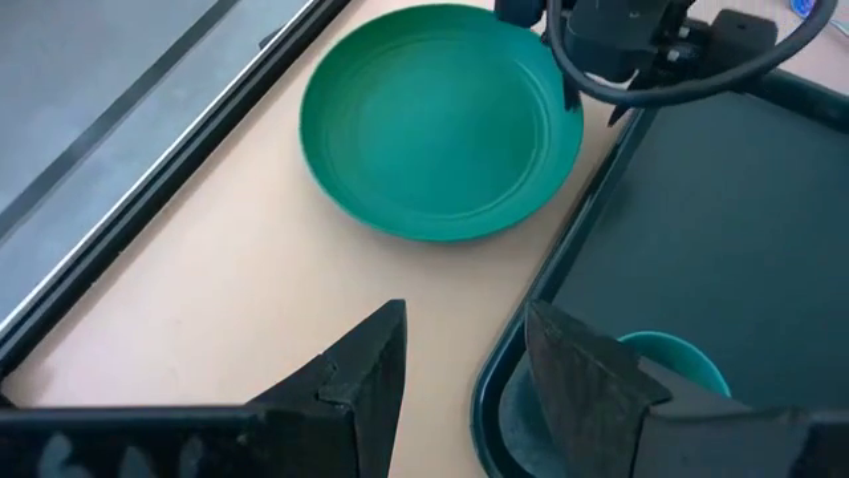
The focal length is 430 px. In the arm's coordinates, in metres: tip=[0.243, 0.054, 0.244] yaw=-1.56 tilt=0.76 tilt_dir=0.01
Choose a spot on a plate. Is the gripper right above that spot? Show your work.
Plate: at (438, 126)
Spot straight below the gripper: (442, 396)
Error right in the picture ≈ -0.001 m
Error up in the picture ≈ 0.257 m
Picture right, in the arm's axes = (cos(yaw), sin(yaw)) = (cos(-1.56), sin(-1.56)) = (0.011, -1.000)
Picture up, in the arm's axes = (-sin(yaw), cos(yaw)) = (1.000, 0.011)
Move = error right * picture right + error up * picture up = -0.001 * (0.011, -1.000) + 0.257 * (1.000, 0.011) = (0.257, 0.004) m
Goal = tip + move = (0.243, 0.054) + (0.257, 0.004) = (0.500, 0.058) m
Distance to move = sqrt(0.257^2 + 0.004^2) = 0.257 m
Lined up (within 0.02 m)? 0.257 >= 0.02, so no
